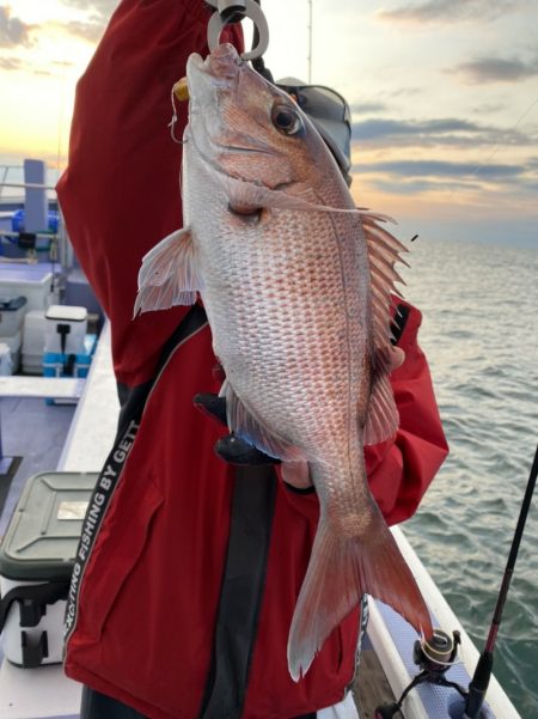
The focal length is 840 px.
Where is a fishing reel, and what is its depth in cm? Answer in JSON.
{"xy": [429, 666], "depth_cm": 105.5}
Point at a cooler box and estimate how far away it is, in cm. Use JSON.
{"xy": [34, 342], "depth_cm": 277.6}
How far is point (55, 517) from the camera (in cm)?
109.4
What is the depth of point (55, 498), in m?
1.140
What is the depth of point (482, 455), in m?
3.350
